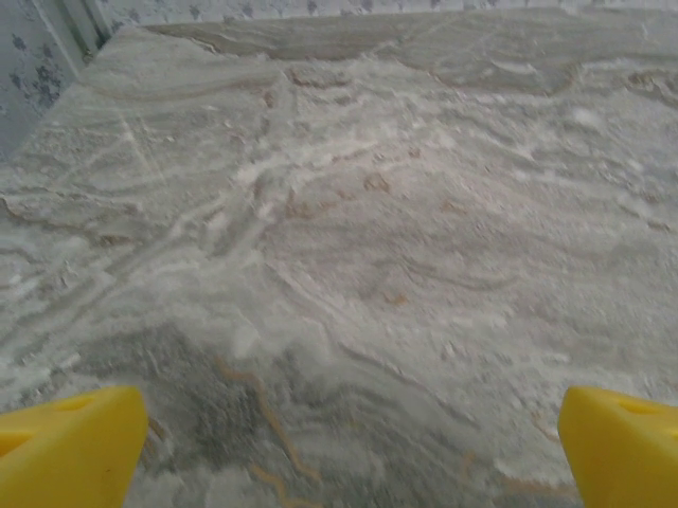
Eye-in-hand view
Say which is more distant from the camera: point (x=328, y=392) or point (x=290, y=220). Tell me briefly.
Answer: Point (x=290, y=220), I'd say.
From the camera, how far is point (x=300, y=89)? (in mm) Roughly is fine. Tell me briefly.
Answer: Somewhere near 294 millimeters.
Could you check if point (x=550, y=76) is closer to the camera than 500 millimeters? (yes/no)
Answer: yes
